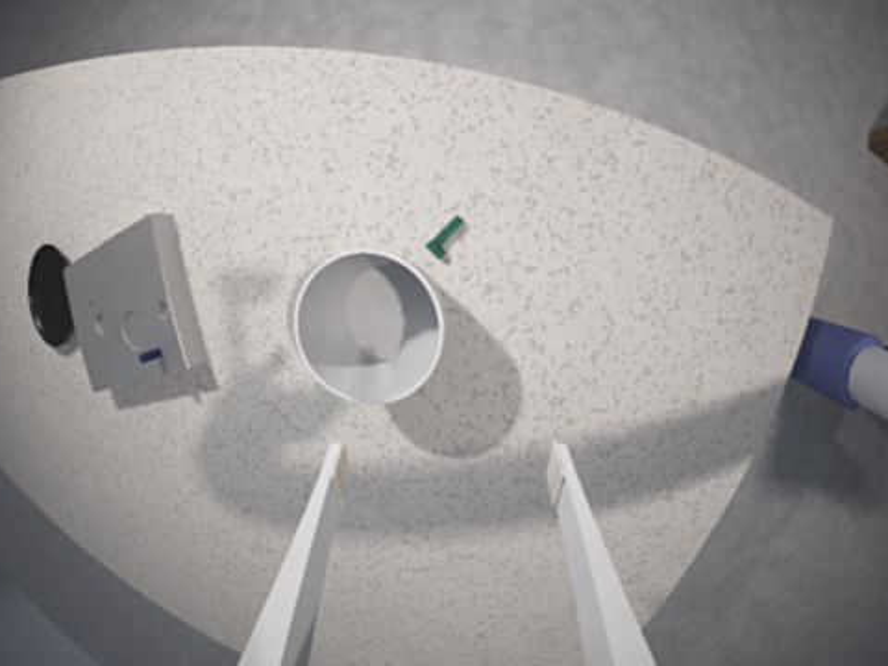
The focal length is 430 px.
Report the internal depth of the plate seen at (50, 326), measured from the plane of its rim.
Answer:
roughly 1.5 centimetres
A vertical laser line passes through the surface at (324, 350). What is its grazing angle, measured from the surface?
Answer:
roughly 7°
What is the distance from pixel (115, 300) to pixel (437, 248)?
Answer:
roughly 38.9 centimetres
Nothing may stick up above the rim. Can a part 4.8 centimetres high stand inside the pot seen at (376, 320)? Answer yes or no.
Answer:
yes
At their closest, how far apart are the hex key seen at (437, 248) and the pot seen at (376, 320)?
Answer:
roughly 1.7 centimetres
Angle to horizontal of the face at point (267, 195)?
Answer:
roughly 0°
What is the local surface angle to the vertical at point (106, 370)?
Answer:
roughly 90°
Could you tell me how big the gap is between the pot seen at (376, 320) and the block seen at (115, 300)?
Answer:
roughly 17.5 centimetres
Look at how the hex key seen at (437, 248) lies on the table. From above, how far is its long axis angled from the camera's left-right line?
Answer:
roughly 46°
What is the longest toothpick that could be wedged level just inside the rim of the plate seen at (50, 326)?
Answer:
roughly 15.7 centimetres
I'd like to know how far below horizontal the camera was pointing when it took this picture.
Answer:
roughly 76°
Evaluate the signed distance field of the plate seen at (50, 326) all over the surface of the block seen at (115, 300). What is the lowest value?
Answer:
roughly 1.1 centimetres
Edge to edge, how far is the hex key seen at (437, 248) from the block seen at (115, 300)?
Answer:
roughly 27.7 centimetres
